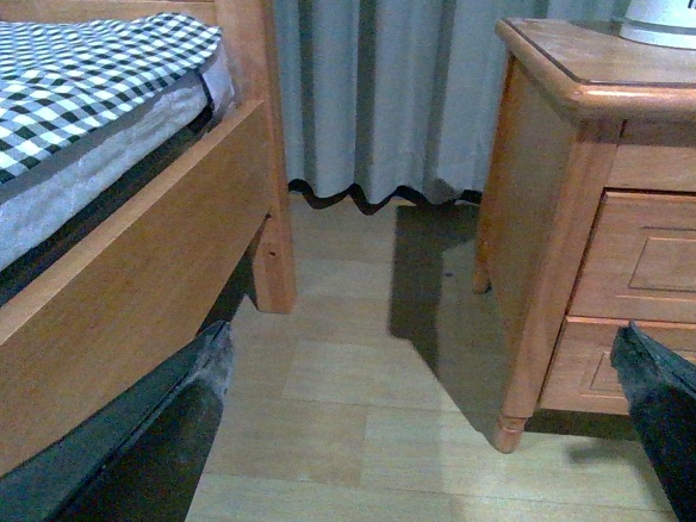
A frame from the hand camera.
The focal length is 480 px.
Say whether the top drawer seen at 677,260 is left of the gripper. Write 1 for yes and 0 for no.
0
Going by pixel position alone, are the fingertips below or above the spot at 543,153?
below
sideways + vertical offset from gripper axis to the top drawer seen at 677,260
right 0.269 metres; down 0.164 metres
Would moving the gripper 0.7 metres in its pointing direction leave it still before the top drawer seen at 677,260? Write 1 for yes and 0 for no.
0
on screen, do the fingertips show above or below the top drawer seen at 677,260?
below
